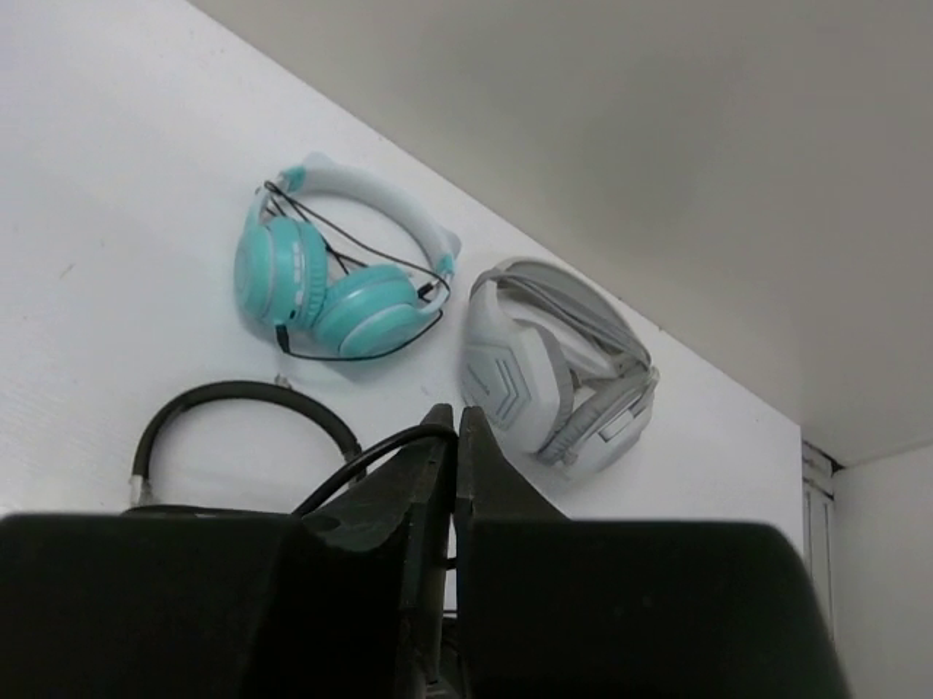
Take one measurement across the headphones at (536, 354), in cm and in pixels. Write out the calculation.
Actual span ~ 18.7 cm
Edge pixels: (472, 290), (628, 446)
Span in pixels = sqrt((628 - 472)**2 + (446 - 290)**2) = 221 px
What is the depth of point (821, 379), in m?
0.655
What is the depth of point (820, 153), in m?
0.472
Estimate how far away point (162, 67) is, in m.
0.520
